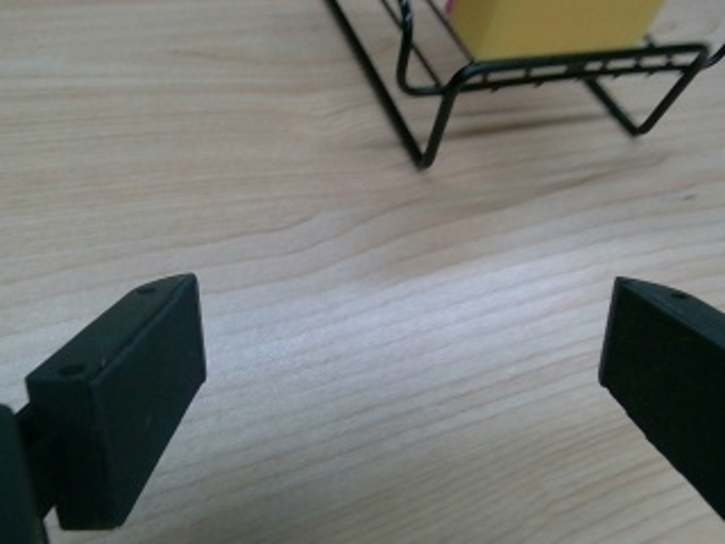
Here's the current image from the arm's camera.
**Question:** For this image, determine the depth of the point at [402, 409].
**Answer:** The depth of the point at [402, 409] is 13.5 centimetres.

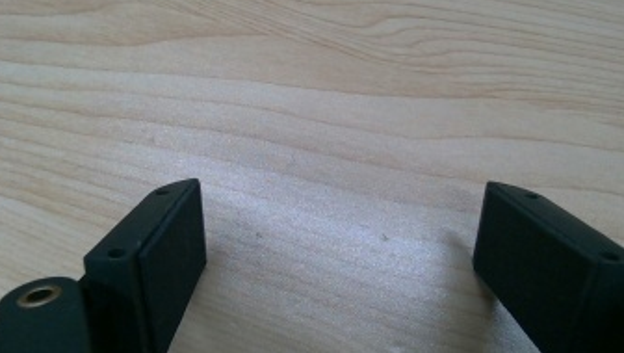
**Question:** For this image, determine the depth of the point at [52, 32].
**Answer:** The depth of the point at [52, 32] is 18.9 centimetres.

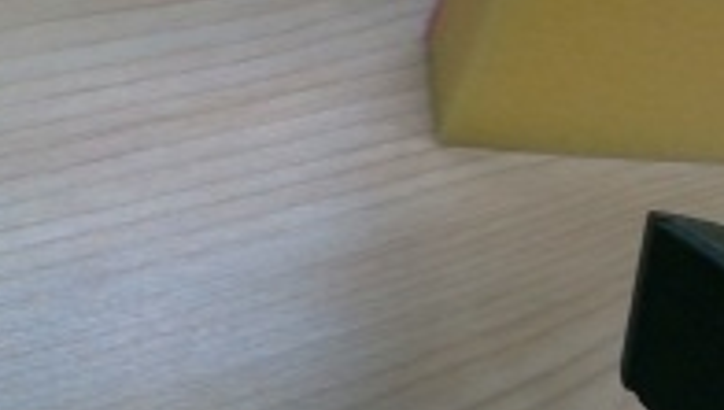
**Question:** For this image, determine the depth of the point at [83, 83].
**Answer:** The depth of the point at [83, 83] is 15.0 centimetres.

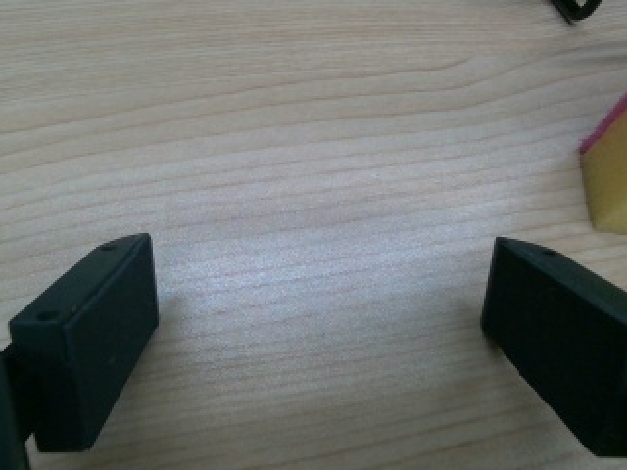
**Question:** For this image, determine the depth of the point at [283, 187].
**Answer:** The depth of the point at [283, 187] is 12.0 centimetres.

